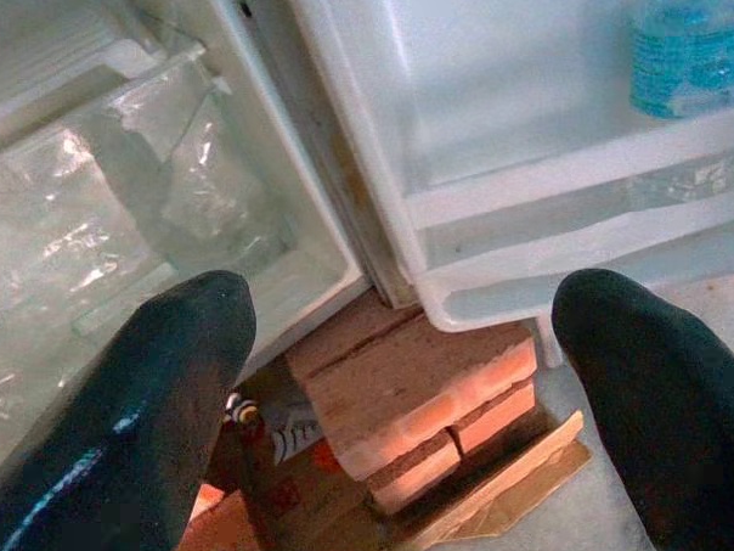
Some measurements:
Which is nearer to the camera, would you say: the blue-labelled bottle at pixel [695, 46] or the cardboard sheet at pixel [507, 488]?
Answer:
The blue-labelled bottle.
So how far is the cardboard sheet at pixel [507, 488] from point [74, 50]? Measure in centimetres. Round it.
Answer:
About 57 cm.
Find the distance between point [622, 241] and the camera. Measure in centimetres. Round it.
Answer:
About 29 cm.
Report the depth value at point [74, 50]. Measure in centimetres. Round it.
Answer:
About 37 cm.
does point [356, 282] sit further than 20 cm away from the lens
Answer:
Yep.
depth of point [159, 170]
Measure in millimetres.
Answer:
About 439 mm.
